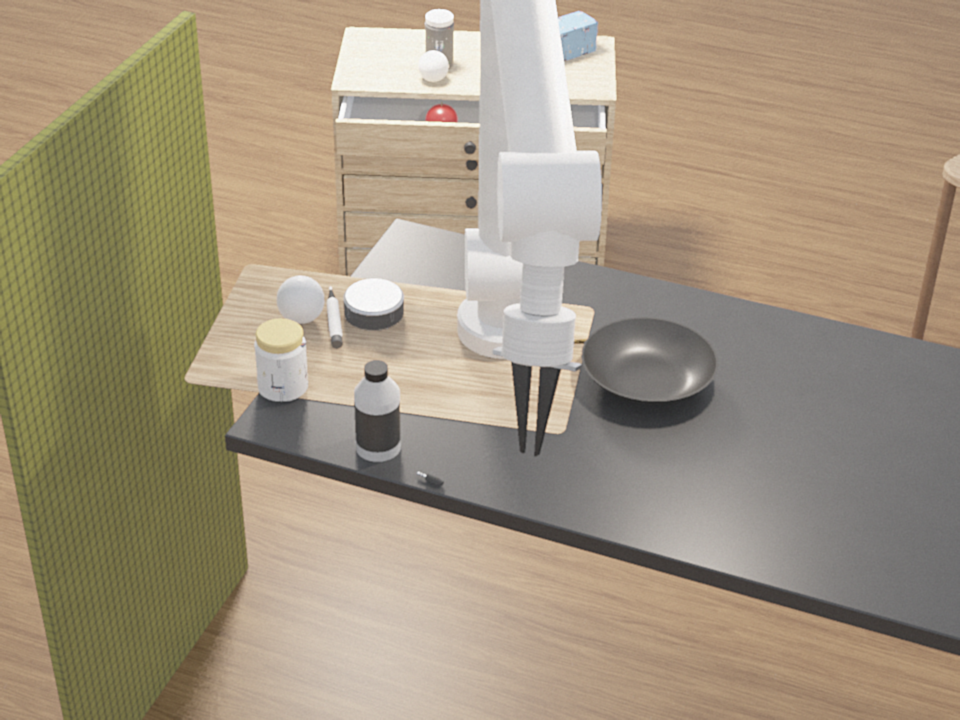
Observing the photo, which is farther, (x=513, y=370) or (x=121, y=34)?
(x=121, y=34)

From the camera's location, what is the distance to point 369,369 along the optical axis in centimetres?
209.4

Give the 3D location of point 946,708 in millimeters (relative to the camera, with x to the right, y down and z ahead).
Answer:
(825, 616, 2996)

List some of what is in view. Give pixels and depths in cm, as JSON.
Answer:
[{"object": "ball", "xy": [300, 299], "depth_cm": 233.6}, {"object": "can", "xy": [373, 305], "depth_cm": 235.9}]

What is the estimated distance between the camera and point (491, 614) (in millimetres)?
3158

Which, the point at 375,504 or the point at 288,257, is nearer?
the point at 375,504

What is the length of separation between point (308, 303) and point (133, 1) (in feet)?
10.11

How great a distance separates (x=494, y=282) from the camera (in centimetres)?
225.9

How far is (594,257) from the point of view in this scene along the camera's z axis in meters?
4.07

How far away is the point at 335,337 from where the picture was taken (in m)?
2.33

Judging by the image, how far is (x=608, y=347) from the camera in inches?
91.54

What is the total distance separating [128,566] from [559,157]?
126.5cm

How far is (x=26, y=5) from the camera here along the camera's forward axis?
5103 millimetres

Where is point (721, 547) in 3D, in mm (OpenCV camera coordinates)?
(291, 226, 2042)

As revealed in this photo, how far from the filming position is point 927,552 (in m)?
2.04

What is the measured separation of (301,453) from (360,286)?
32.5 cm

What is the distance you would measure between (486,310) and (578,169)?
52.3 centimetres

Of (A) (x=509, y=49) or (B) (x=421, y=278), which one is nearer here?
(A) (x=509, y=49)
